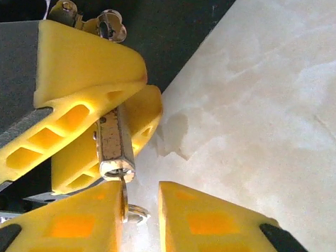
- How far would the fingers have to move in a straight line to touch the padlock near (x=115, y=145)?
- It's 1.9 centimeters.
